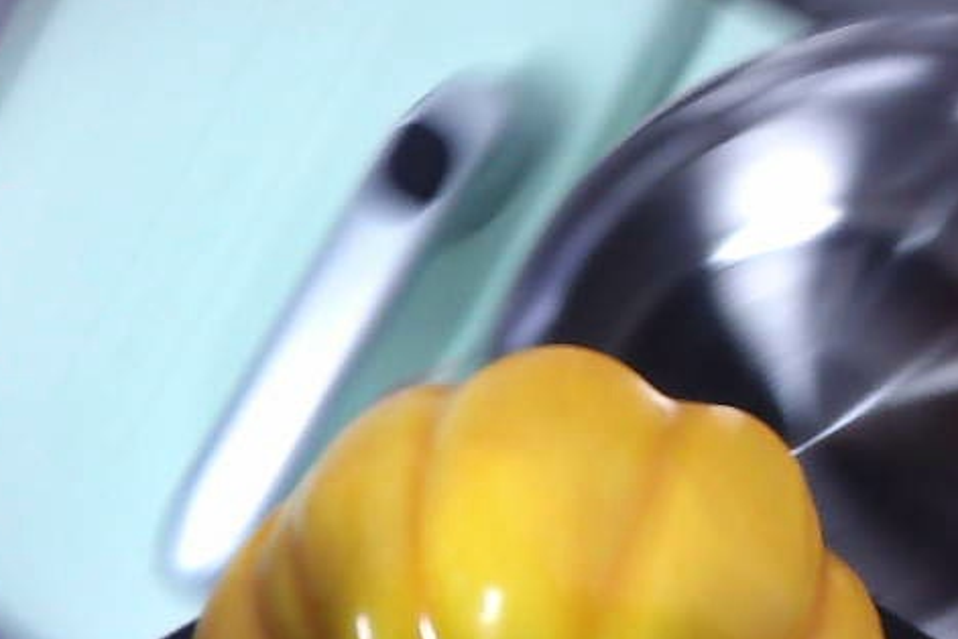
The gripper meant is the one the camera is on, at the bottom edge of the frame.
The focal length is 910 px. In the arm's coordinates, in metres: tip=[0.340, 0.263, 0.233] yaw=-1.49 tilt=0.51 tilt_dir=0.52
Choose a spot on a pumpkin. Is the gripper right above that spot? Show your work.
Pumpkin: at (542, 631)
Where the gripper would land: (546, 635)
Gap right in the image ≈ 0.009 m
Gap up in the image ≈ 0.006 m
Image right, in the arm's axes = (cos(yaw), sin(yaw)) = (cos(-1.49), sin(-1.49)) = (0.081, -0.997)
Image up, in the arm's axes = (-sin(yaw), cos(yaw)) = (0.997, 0.081)
Move = gap right * image right + gap up * image up = 0.009 * (0.081, -0.997) + 0.006 * (0.997, 0.081) = (0.007, -0.008) m
New position = tip + move = (0.340, 0.263) + (0.007, -0.008) = (0.347, 0.255) m
Length of the move = sqrt(0.007^2 + (-0.008)^2) = 0.011 m
Lined up (within 0.02 m)? 0.011 < 0.02, so yes
